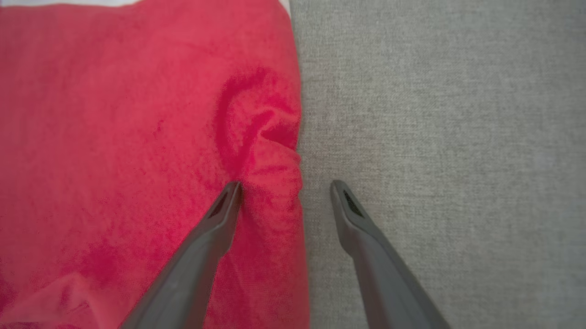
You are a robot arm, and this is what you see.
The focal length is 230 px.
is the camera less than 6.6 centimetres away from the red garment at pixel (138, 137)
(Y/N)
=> N
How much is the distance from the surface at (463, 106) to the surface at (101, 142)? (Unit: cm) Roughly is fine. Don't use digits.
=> Nineteen centimetres
